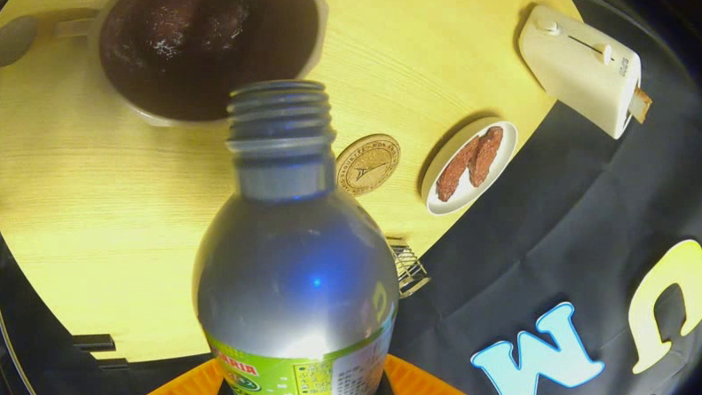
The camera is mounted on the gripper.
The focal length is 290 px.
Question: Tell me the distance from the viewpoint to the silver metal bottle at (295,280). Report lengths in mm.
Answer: 64

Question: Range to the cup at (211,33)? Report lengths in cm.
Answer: 15.1

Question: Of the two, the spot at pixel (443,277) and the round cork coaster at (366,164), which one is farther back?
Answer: spot at pixel (443,277)

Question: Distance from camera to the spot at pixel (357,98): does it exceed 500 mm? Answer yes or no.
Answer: No.

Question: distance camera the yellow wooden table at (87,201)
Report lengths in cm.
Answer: 20.0

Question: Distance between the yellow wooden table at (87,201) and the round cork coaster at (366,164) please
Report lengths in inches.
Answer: 12.6

